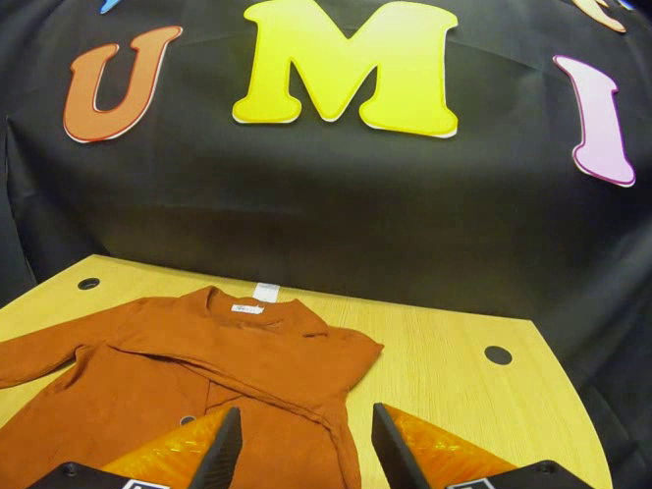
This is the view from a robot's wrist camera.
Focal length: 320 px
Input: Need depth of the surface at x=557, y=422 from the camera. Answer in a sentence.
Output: It's about 29.3 cm away.
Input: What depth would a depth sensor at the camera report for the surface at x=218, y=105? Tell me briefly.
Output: Approximately 46.1 cm.
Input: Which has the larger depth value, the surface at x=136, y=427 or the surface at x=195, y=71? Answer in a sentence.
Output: It's the surface at x=195, y=71.
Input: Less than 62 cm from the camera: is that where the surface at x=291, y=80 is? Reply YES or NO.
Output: YES
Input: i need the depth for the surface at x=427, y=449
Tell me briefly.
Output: About 9.0 cm.
